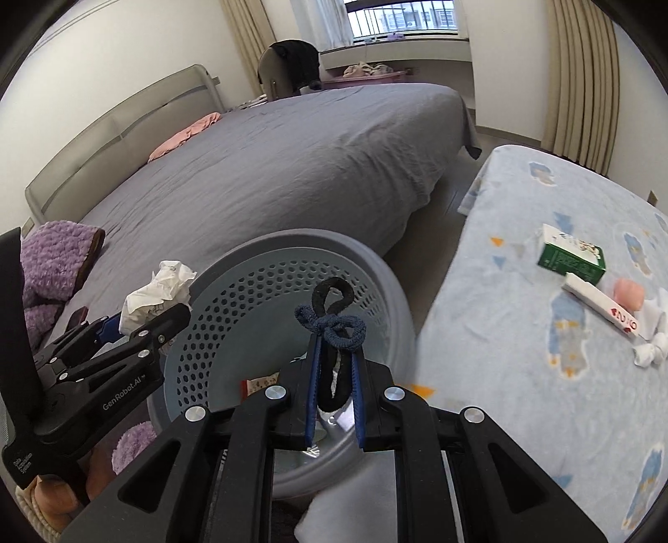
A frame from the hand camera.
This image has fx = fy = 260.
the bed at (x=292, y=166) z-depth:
0.404m
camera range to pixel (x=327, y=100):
0.799m
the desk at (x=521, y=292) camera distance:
0.187m
